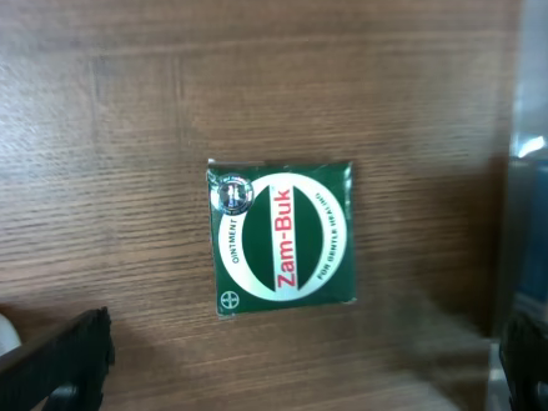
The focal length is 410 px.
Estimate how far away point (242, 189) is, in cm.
17.3
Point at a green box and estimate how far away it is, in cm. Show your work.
Pixel: (281, 209)
Endpoints: (279, 166), (284, 308)
Size in the image = sqrt((284 - 279)**2 + (308 - 166)**2) = 142 px
True size ~ 6.3 cm
Depth = focal length * true size / size in the image = 410 * 6.3 / 142 = 18.2 cm
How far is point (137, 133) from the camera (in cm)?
18.6
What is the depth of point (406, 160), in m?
0.215
